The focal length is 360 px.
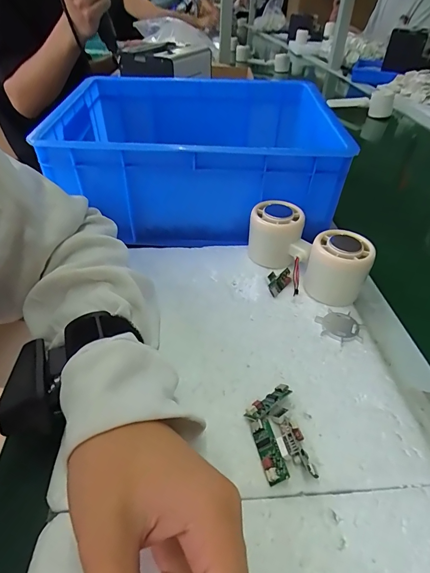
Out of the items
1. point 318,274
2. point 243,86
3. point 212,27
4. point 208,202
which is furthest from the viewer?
point 212,27

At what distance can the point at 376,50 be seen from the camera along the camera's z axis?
4.134 feet

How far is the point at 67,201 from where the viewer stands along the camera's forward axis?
1.038 ft

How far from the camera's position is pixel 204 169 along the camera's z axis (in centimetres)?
36.5

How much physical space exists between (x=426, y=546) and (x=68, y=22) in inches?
34.46

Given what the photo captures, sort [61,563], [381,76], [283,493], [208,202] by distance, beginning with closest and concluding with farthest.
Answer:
[61,563]
[283,493]
[208,202]
[381,76]

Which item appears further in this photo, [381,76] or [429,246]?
[381,76]

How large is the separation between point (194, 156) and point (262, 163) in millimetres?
68

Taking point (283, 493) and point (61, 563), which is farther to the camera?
point (283, 493)

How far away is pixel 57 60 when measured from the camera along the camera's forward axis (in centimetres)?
73.9

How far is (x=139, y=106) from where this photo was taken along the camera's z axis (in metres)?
0.543

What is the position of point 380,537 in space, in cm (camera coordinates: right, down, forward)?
(9.4, 14.2, 20.3)

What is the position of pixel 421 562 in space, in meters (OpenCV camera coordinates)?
(0.113, 0.150, 0.195)

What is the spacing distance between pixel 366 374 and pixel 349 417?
0.044 meters

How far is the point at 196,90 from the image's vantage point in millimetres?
533

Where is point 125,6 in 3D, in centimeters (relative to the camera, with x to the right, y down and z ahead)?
(-40.3, -126.3, 161.5)

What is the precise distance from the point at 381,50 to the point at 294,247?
4.205ft

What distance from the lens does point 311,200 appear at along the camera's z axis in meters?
0.391

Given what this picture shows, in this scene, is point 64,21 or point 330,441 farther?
point 64,21

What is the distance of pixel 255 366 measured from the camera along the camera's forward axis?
29.0 centimetres

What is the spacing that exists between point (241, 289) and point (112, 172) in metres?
0.181

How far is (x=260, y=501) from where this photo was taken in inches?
8.59

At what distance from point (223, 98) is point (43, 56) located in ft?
1.473
